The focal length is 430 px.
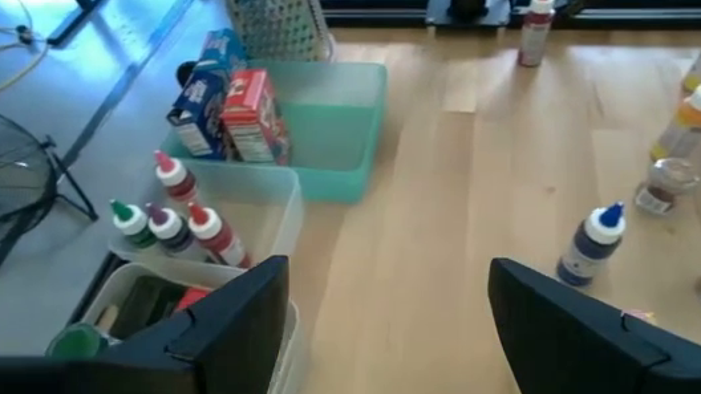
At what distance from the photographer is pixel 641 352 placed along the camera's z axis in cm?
6.1

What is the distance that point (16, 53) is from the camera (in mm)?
2546

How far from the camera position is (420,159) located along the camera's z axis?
21.42 inches

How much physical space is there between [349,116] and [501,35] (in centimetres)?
28.3

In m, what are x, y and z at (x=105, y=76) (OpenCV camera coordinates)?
(-1.322, -0.651, 2.295)

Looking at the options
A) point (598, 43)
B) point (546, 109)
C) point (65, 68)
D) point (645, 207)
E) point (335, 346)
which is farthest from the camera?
point (65, 68)

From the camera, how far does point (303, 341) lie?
15.30 inches

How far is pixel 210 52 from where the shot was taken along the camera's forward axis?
1.680 ft

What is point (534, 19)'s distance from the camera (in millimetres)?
572

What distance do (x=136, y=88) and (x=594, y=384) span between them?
97.50 inches

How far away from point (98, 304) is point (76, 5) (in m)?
3.102

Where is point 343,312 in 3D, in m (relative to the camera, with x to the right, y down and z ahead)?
(-0.008, 0.118, 0.439)

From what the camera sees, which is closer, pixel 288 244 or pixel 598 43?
pixel 288 244

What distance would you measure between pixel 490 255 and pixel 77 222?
1.697 meters

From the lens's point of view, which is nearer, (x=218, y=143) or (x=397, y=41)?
(x=218, y=143)

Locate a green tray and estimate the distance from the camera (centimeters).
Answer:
(344, 130), 59.1 centimeters

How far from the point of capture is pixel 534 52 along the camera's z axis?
603 mm

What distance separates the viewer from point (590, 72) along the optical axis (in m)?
0.599
